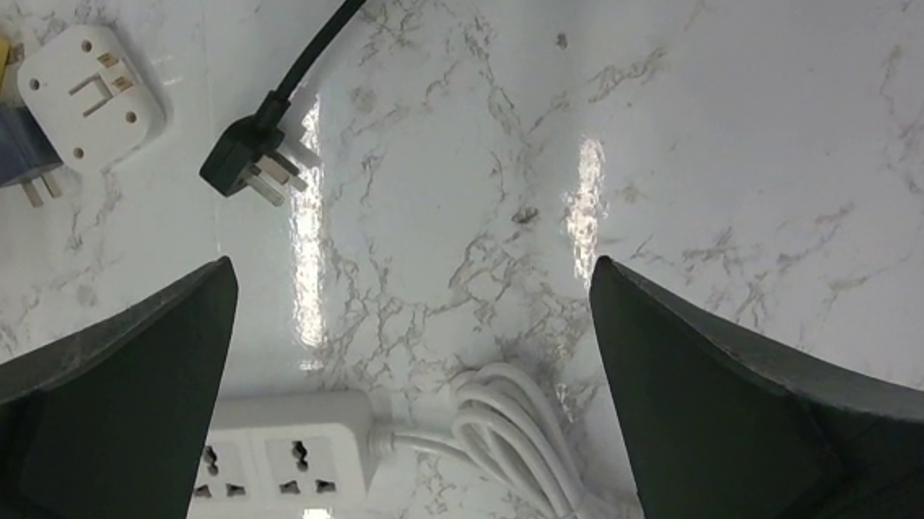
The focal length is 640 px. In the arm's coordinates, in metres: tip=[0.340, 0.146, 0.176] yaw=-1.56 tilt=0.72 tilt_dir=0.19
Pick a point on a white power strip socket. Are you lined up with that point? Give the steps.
White power strip socket: pixel (288, 449)
Going straight down, the gripper lands at: (465, 181)
Gap right in the image: about -0.085 m
Gap up in the image: about -0.134 m
Image right, in the arm's axes = (cos(yaw), sin(yaw)) = (cos(-1.56), sin(-1.56)) = (0.011, -1.000)
Image up, in the arm's axes = (-sin(yaw), cos(yaw)) = (1.000, 0.011)
Move = gap right * image right + gap up * image up = -0.085 * (0.011, -1.000) + (-0.134) * (1.000, 0.011) = (-0.135, 0.084) m
New position = tip + move = (0.340, 0.146) + (-0.135, 0.084) = (0.205, 0.230) m
Distance to move = sqrt((-0.135)^2 + 0.084^2) = 0.159 m
Lined up (within 0.02 m)? 0.159 >= 0.02, so no
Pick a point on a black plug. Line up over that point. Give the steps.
Black plug: pixel (246, 157)
Going straight down, the gripper lands at: (465, 181)
Gap right in the image: about -0.096 m
Gap up in the image: about 0.014 m
Image right, in the arm's axes = (cos(yaw), sin(yaw)) = (cos(-1.56), sin(-1.56)) = (0.011, -1.000)
Image up, in the arm's axes = (-sin(yaw), cos(yaw)) = (1.000, 0.011)
Move = gap right * image right + gap up * image up = -0.096 * (0.011, -1.000) + 0.014 * (1.000, 0.011) = (0.013, 0.096) m
New position = tip + move = (0.340, 0.146) + (0.013, 0.096) = (0.353, 0.242) m
Distance to move = sqrt(0.013^2 + 0.096^2) = 0.097 m
Lined up before moving (within 0.02 m)? 0.097 >= 0.02, so no
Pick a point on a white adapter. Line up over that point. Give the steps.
White adapter: pixel (90, 103)
Going straight down, the gripper lands at: (465, 181)
Gap right in the image: about -0.185 m
Gap up in the image: about 0.038 m
Image right, in the arm's axes = (cos(yaw), sin(yaw)) = (cos(-1.56), sin(-1.56)) = (0.011, -1.000)
Image up, in the arm's axes = (-sin(yaw), cos(yaw)) = (1.000, 0.011)
Move = gap right * image right + gap up * image up = -0.185 * (0.011, -1.000) + 0.038 * (1.000, 0.011) = (0.036, 0.185) m
New position = tip + move = (0.340, 0.146) + (0.036, 0.185) = (0.376, 0.331) m
Distance to move = sqrt(0.036^2 + 0.185^2) = 0.188 m
Lined up before moving (within 0.02 m)? 0.188 >= 0.02, so no
